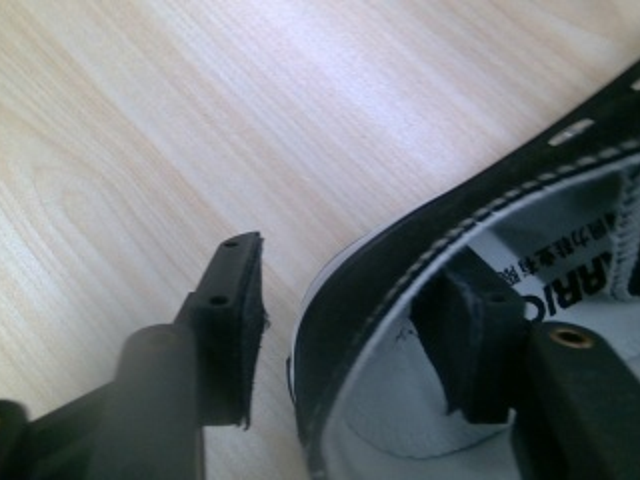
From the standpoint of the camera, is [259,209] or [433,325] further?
[259,209]

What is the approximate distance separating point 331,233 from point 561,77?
8.9cm

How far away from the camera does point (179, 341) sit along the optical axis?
0.226ft

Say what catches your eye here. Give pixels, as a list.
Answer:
- black shoe (359, 301)

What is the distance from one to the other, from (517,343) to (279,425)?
0.097 meters

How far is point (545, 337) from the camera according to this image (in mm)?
71

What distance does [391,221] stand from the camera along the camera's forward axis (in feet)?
0.472

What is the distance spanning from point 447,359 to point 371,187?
2.83 inches

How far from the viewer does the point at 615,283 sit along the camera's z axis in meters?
0.121

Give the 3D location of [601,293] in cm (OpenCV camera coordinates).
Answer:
(7.7, 1.5, 12.2)

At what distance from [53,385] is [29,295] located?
0.033 m

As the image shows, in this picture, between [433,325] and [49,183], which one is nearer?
[433,325]

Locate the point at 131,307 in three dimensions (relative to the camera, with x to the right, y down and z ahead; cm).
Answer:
(-6.5, 2.3, 14.8)

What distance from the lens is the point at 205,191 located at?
0.147 m

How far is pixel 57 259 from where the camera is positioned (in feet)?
0.488

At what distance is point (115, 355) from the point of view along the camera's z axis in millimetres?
148

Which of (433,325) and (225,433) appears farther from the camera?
(225,433)

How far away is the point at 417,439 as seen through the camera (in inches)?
4.90
